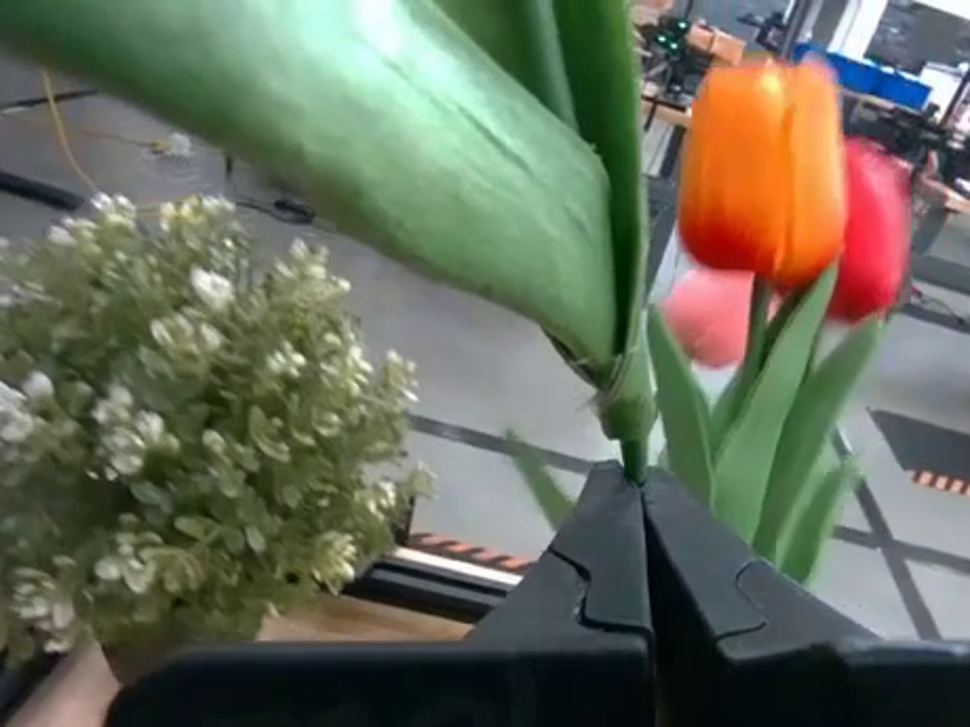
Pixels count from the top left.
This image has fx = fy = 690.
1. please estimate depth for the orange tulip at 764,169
14.2 cm.
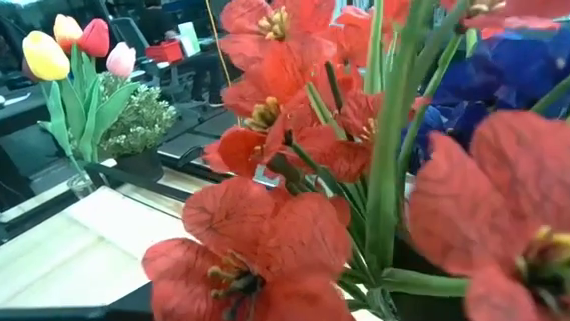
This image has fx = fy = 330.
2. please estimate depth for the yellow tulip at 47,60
31.1 cm.
